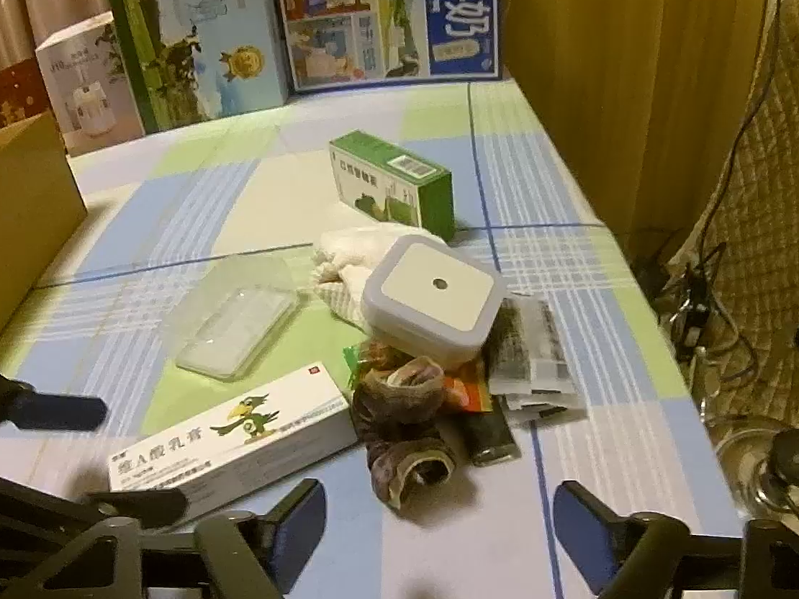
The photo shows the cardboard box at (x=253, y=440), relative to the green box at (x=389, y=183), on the left.
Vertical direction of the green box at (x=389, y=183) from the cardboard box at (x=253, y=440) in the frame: up
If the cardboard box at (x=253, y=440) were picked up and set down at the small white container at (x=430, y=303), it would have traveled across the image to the right.
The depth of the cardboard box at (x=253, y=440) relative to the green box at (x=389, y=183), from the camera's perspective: closer.
